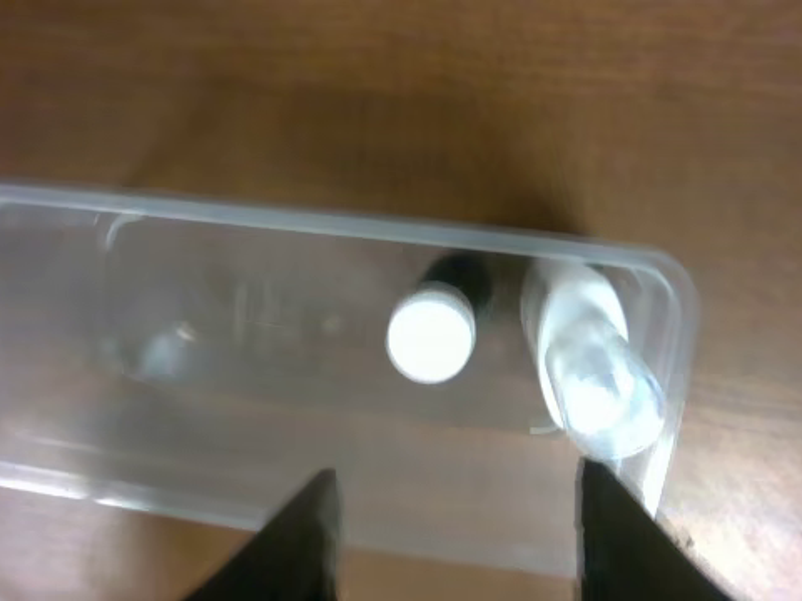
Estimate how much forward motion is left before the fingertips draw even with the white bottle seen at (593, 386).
~7.9 cm
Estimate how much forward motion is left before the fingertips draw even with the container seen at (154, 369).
~21.4 cm
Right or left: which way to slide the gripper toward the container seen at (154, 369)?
left
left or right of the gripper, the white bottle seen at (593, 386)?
right
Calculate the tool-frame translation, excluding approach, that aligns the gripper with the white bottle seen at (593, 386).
right by 5.1 cm, down by 3.0 cm
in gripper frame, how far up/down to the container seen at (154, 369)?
down by 10.9 cm
